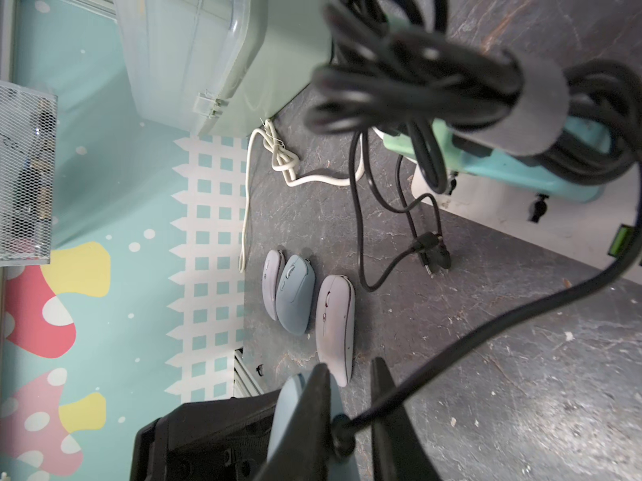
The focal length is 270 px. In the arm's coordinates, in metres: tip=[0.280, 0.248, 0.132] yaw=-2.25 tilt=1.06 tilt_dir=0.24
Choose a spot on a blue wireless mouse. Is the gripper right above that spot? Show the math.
Blue wireless mouse: pixel (297, 279)
Spot straight below the gripper: (513, 335)
Error right in the image ~ -0.256 m
Error up in the image ~ 0.018 m
Image right, in the arm's axes = (cos(yaw), sin(yaw)) = (cos(-2.25), sin(-2.25)) = (-0.628, -0.778)
Image up, in the arm's axes = (-sin(yaw), cos(yaw)) = (0.778, -0.628)
Move = error right * image right + error up * image up = -0.256 * (-0.628, -0.778) + 0.018 * (0.778, -0.628) = (0.175, 0.188) m
Target = tip + move = (0.280, 0.248) + (0.175, 0.188) = (0.455, 0.436) m
Length of the move = sqrt(0.175**2 + 0.188**2) = 0.257 m
Lined up (within 0.02 m)? 0.257 >= 0.02, so no
